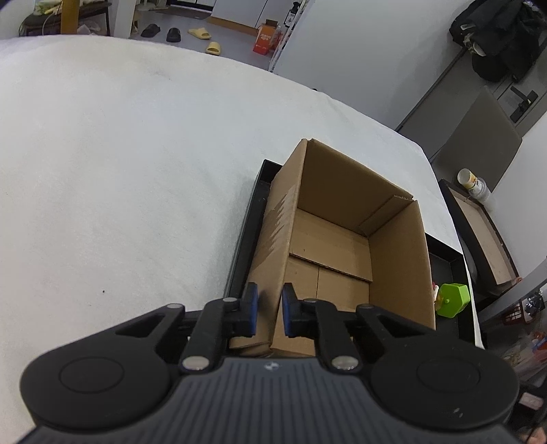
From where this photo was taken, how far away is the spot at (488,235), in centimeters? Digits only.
66.4
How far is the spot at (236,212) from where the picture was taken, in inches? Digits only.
10.8
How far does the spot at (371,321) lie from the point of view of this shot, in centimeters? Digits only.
8.0
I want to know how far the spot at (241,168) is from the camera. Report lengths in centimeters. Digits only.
31.4
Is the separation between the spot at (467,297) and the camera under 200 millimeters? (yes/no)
No
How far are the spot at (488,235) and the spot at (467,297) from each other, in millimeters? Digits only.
602
